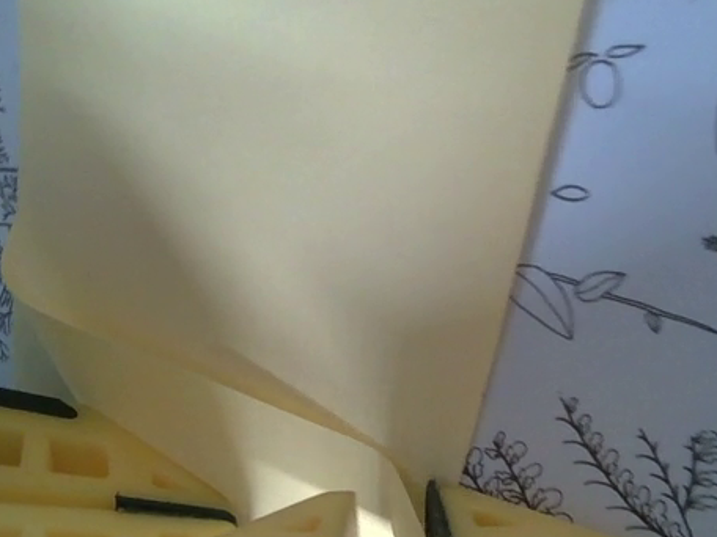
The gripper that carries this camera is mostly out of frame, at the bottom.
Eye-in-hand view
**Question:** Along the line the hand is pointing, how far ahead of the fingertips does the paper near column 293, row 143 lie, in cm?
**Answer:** 2.4 cm

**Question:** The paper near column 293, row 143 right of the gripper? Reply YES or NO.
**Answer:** NO

